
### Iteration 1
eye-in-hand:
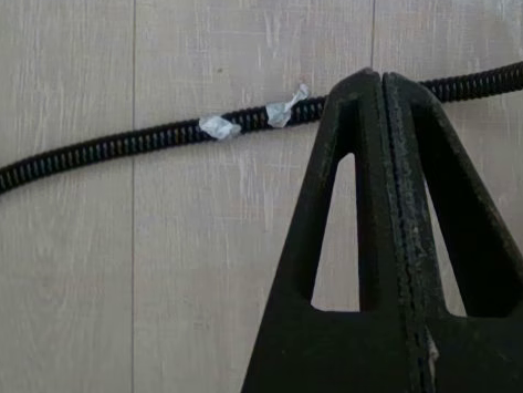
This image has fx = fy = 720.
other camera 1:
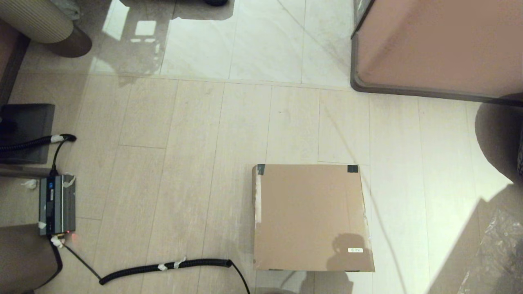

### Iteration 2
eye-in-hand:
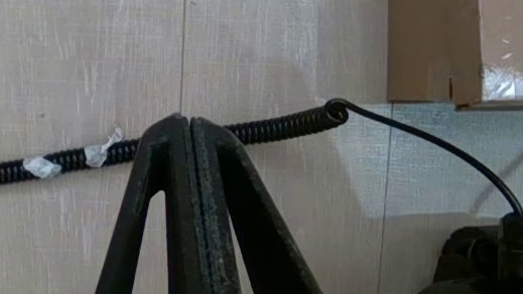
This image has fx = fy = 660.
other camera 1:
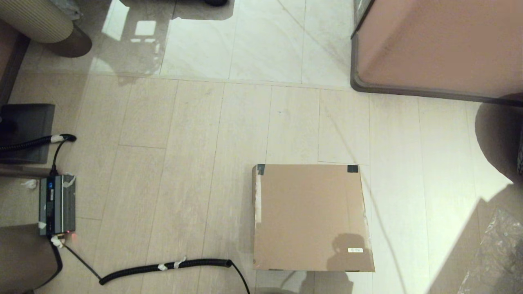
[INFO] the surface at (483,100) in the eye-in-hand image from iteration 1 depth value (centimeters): 62.3
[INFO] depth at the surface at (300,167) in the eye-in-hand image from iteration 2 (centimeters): 66.5
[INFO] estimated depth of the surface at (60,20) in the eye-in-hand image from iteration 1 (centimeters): 63.0
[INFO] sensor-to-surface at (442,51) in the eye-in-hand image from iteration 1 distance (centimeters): 62.1
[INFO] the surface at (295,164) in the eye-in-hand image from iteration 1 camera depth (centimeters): 64.6
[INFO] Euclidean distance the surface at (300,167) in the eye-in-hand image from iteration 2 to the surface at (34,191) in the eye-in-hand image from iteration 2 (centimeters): 26.1
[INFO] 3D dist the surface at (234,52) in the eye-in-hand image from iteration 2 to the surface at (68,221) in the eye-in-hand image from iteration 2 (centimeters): 23.0
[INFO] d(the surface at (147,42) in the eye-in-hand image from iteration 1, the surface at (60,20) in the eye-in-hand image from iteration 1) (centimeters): 7.7
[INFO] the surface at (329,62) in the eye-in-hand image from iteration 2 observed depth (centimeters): 66.7
